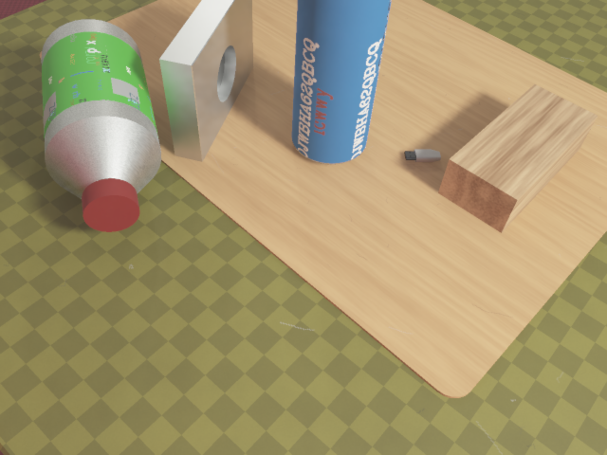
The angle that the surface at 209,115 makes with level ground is 90°.
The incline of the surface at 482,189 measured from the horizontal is 90°.
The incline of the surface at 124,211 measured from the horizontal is 90°.
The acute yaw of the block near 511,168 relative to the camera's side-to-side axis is 47°.
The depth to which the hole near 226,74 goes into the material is 0.9 cm.
